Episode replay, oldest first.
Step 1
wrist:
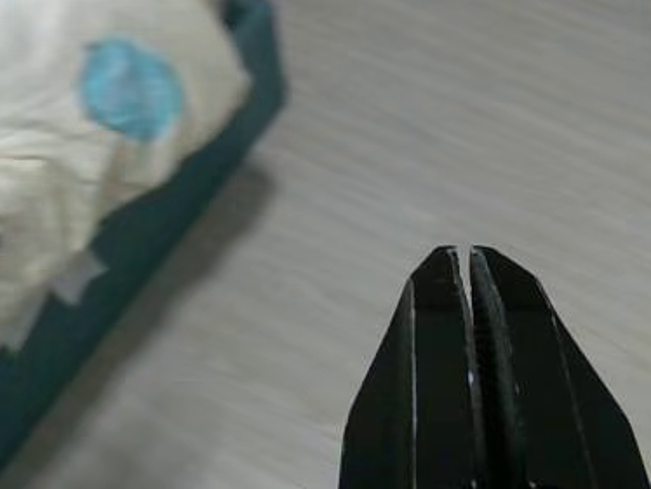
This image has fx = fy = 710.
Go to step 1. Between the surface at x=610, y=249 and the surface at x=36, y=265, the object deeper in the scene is the surface at x=610, y=249.
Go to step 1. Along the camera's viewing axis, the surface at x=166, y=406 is 0.857 meters out.
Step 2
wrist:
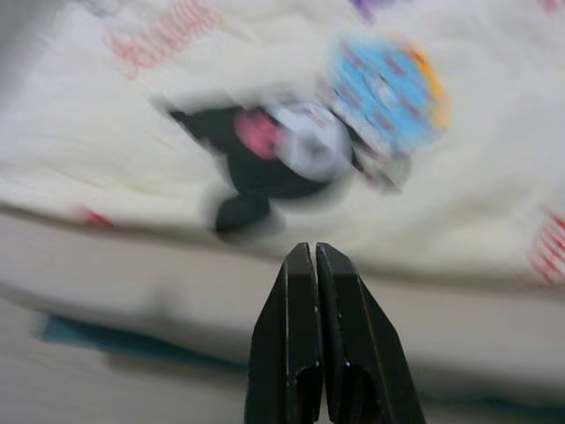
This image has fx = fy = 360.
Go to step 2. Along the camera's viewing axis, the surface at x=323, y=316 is 0.081 meters out.
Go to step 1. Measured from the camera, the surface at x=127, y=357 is 0.885 meters away.
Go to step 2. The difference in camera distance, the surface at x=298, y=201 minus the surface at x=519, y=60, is -0.055 meters.
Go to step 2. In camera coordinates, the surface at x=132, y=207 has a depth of 0.368 meters.
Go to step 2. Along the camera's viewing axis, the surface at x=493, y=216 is 0.334 meters out.
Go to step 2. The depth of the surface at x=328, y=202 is 0.350 meters.
